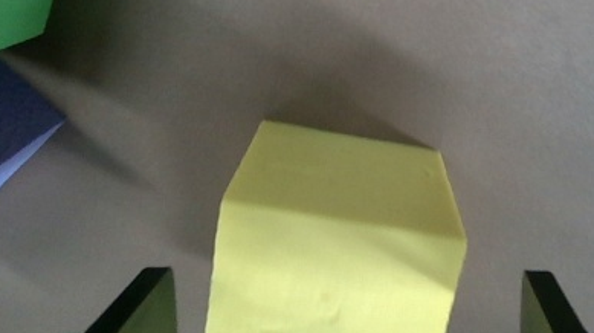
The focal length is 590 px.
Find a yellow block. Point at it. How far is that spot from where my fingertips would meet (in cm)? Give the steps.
Where the fingertips would meet: pixel (347, 303), depth ≈ 16.4 cm
Yellow block: pixel (341, 248), depth ≈ 14.7 cm
Forward = object depth - fingertip depth = 14.7 - 16.4 = -1.7 cm
Right of the fingertips ≈ -0.1 cm
Down from the fingertips ≈ -2.0 cm
Total distance = √(forward² + right² + down²) = √((-1.7)² + (-0.1)² + (-2.0)²) = 2.6 cm
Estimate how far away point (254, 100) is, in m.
0.199
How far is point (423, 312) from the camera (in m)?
0.151
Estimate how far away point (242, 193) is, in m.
0.151
